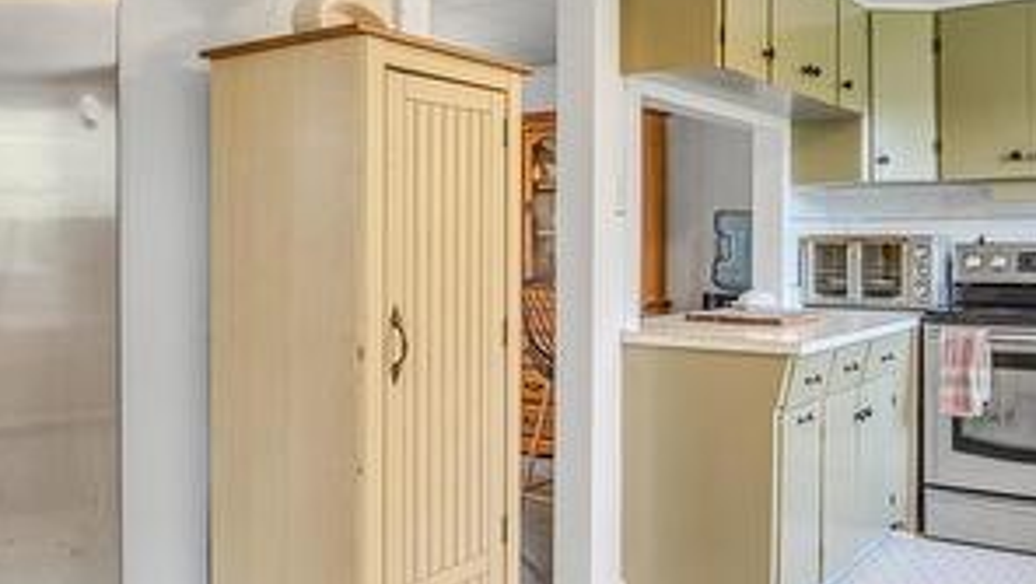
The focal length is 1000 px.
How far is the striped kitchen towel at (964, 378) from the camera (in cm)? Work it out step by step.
Endpoints: (963, 325), (963, 418)
Actual size: about 38.5 cm
Apparent size = 418 - 325 = 93 px
Depth = focal length * actual size / apparent size = 1000 * 38.5 / 93 = 414.0 cm
